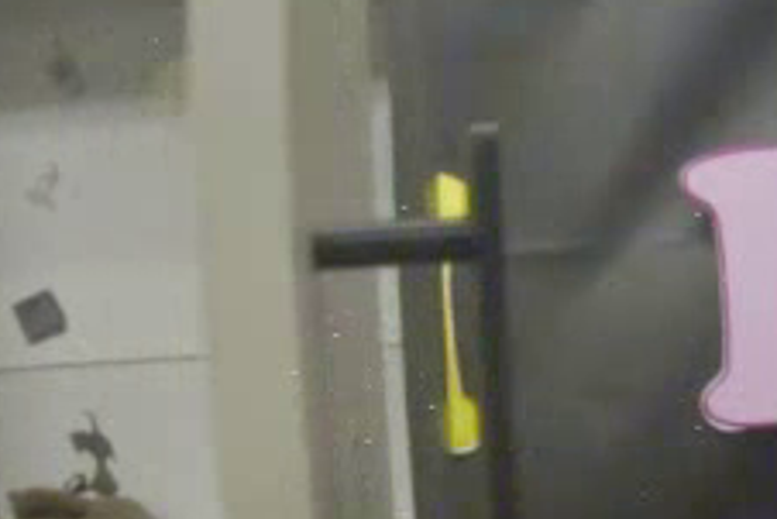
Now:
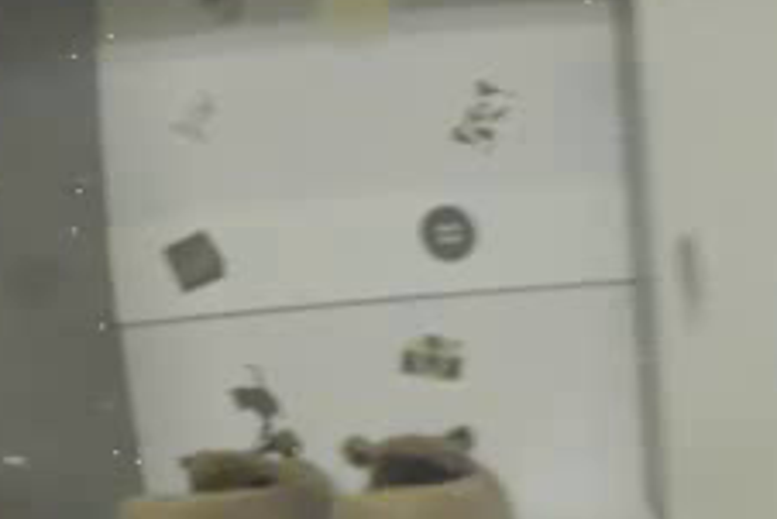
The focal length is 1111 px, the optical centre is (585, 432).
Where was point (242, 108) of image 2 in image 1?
[85, 178]
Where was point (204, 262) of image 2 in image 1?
[49, 318]
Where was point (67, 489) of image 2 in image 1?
out of view
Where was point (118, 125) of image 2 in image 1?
out of view
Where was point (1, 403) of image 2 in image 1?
out of view
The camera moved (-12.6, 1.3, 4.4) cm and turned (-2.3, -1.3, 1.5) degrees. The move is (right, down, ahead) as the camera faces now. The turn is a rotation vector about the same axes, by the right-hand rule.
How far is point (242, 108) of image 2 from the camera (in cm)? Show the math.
Match in image 1: (85, 178)
Lens distortion: too large to triangulate
Depth by eye: about 69.4 cm
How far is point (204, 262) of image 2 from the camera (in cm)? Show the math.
Match in image 1: (49, 318)
Lens distortion: too large to triangulate
Depth by eye: about 71.1 cm
